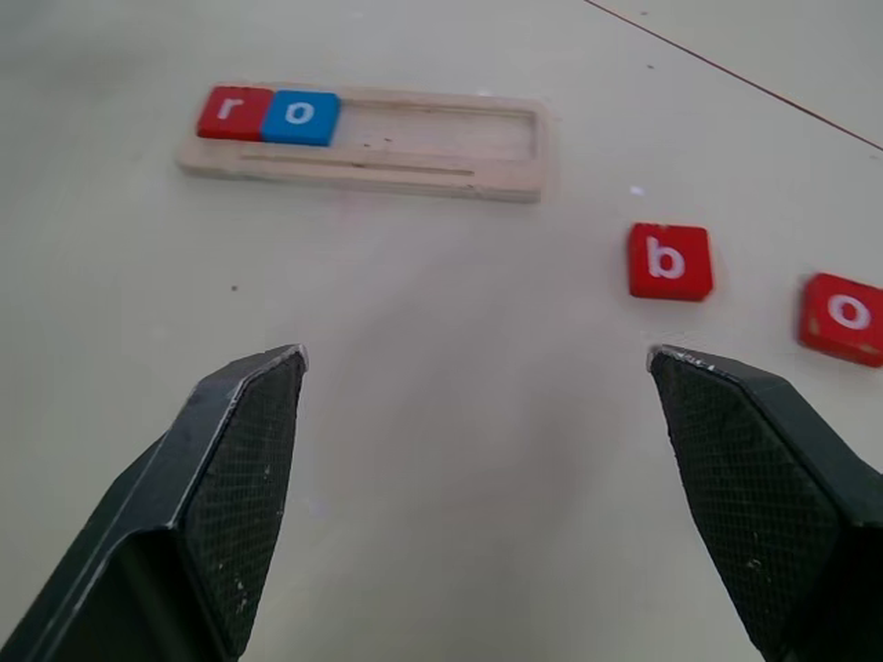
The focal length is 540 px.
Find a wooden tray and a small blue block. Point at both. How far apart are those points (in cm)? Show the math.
Wooden tray: at (451, 145), depth ~ 26.0 cm
Small blue block: at (301, 117), depth ~ 25.5 cm
Offset across the image ~ 7.2 cm
Depth offset = 26.0 - 25.5 = 0.5 cm
Total distance = sqrt(offset across the image**2 + depth offset**2) = sqrt(7.2**2 + 0.5**2) = 7.2 cm
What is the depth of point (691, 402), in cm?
8.7
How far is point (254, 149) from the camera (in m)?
0.25
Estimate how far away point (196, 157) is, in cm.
25.5
